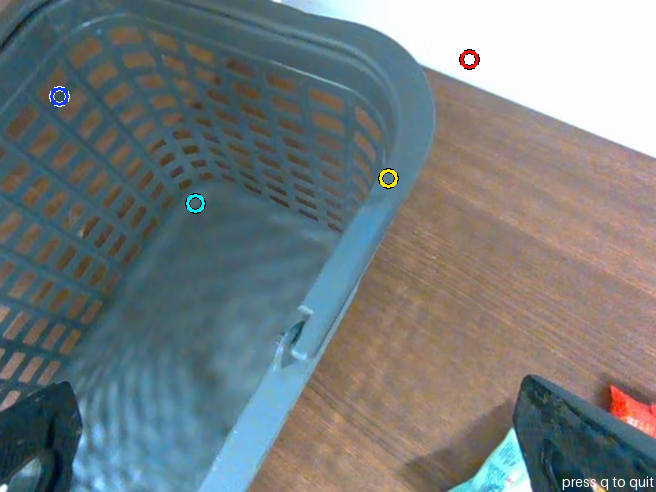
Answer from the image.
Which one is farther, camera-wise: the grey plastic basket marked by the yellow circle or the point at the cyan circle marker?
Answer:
The point at the cyan circle marker.
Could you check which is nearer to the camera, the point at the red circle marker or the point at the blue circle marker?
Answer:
The point at the blue circle marker.
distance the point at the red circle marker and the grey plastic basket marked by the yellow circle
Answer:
406 mm.
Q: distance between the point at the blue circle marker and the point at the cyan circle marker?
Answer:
200 mm.
